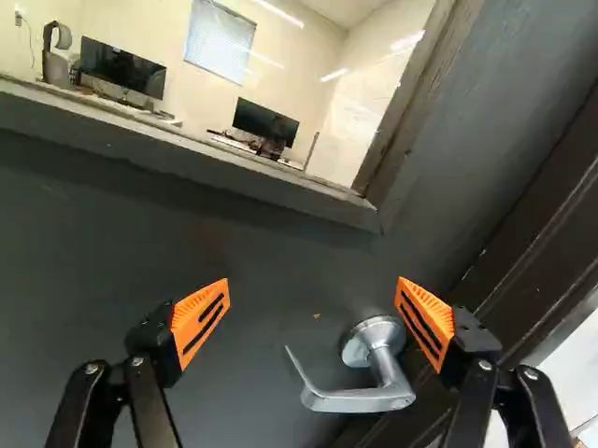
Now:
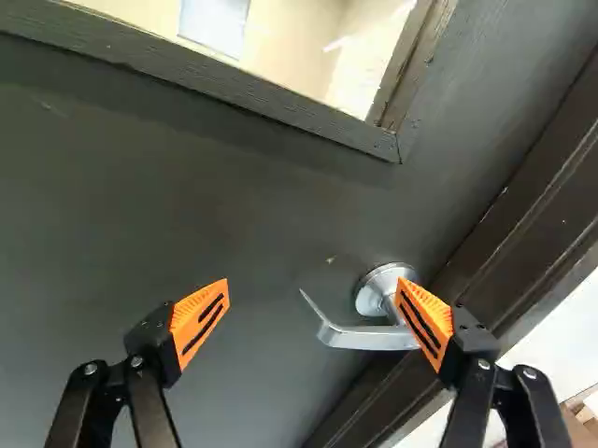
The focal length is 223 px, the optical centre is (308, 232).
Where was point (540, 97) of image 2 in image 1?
[514, 172]
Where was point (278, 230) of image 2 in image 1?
[266, 291]
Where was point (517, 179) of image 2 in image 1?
[495, 243]
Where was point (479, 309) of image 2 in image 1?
hidden
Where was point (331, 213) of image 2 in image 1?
[317, 275]
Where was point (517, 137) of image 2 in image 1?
[493, 206]
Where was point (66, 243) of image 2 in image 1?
[58, 307]
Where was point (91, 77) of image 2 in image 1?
[91, 167]
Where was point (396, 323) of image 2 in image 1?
[380, 381]
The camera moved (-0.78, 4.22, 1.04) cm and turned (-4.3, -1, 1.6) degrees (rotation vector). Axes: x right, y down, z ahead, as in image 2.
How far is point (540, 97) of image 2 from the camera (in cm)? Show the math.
Same point in image 1: (514, 172)
Lens distortion: too large to triangulate
Depth by eye ~ 19.2 cm
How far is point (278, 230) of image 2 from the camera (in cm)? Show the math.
Same point in image 1: (266, 291)
Lens distortion: small
Without the rotation = (266, 291) rotated by (4.3, 1, -1.6) degrees = (272, 274)
Parallax in y = 274 - 230 = 44 px
Pixels from centre = 274 - 232 = 42 px
Depth = (focal length * move down - pixels from centre * move ahead) / parallax = (223 * 4.22 - 42 * 1.04) / 44 = (941.06 - 43.68) / 44 = 897.38 / 44 = 20.4 cm
